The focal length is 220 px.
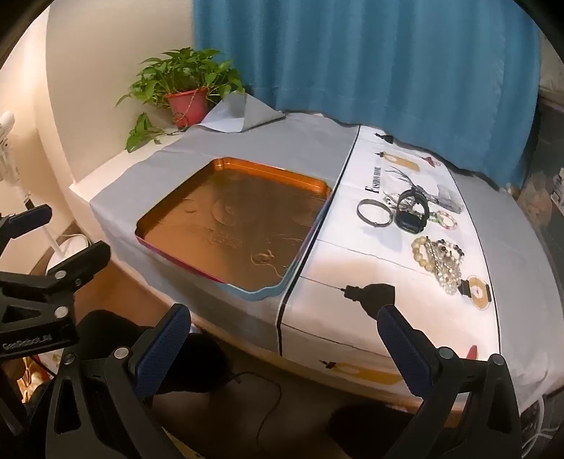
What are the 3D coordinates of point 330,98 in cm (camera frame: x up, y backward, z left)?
(45.5, -65.6, -16.8)

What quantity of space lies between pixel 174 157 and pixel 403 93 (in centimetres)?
68.6

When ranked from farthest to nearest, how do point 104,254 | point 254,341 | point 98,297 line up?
point 98,297
point 254,341
point 104,254

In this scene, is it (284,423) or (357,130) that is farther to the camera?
(357,130)

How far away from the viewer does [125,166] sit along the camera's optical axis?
1.643ft

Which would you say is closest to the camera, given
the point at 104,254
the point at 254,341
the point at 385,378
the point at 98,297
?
the point at 104,254

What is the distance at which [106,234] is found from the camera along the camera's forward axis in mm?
411

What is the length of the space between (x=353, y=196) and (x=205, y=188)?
272 millimetres

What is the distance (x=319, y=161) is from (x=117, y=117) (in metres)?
0.669

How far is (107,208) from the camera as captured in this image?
0.357 metres

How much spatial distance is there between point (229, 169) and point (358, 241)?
11.79 inches

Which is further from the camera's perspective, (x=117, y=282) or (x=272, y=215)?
(x=117, y=282)

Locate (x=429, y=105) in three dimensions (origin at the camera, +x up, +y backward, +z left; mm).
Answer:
(378, -474, -438)

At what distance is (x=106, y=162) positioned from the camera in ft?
1.782

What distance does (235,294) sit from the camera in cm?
22.8

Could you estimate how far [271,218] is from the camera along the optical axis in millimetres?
331

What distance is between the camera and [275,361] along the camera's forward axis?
54.6 centimetres

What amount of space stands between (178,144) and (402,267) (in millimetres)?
639

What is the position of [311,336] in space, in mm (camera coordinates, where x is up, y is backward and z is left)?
(-120, -226, -33)

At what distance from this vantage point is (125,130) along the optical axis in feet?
1.858

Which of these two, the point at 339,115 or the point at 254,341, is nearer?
the point at 254,341

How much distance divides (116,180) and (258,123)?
1.491 ft

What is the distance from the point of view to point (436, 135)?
51.8cm
